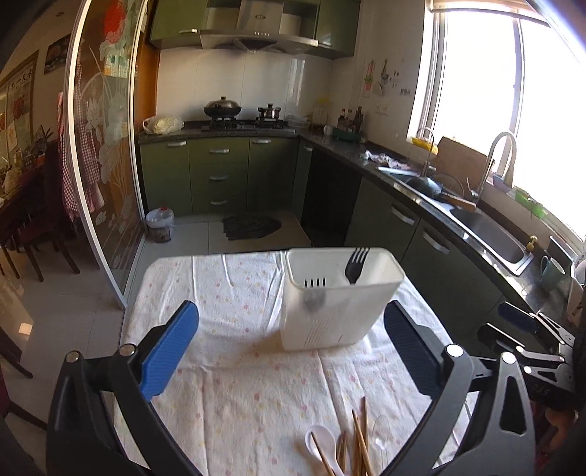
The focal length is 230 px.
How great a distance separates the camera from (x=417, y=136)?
130.3 cm

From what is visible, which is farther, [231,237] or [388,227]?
[231,237]

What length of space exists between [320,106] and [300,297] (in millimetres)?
2342

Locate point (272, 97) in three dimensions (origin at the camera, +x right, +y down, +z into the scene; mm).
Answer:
(-180, -1408, 1894)

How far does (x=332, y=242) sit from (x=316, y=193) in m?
0.377

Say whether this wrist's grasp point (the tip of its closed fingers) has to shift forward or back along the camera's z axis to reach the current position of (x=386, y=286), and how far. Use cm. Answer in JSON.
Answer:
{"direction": "forward", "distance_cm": 11.4}

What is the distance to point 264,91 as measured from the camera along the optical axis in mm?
1834

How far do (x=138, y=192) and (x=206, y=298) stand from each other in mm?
1529

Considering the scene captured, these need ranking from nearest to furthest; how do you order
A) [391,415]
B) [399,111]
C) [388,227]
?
1. [391,415]
2. [388,227]
3. [399,111]

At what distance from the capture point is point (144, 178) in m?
1.468

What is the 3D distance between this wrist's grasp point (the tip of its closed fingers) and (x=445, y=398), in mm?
101

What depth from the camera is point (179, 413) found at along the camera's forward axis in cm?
20.3

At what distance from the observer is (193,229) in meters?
1.795

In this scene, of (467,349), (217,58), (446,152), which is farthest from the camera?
(217,58)

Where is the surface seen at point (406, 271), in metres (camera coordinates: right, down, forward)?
(0.454, 0.121, 0.793)

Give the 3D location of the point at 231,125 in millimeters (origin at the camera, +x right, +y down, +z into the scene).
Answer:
(-485, -947, 1637)

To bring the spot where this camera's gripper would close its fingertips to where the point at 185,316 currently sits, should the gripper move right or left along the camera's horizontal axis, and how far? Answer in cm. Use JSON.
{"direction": "left", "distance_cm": 4.8}

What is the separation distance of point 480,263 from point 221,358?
2.220 ft

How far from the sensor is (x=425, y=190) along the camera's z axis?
860 millimetres

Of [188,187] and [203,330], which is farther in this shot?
[188,187]

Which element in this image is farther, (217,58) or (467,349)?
(217,58)

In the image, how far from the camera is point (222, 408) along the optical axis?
0.226m

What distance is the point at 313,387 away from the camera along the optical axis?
0.269 metres

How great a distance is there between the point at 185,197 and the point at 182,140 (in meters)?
0.480

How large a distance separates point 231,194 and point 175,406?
175.3cm

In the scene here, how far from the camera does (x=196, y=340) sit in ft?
1.005

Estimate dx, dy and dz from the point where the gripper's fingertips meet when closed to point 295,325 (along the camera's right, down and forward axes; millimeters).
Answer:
(7, 70, 136)
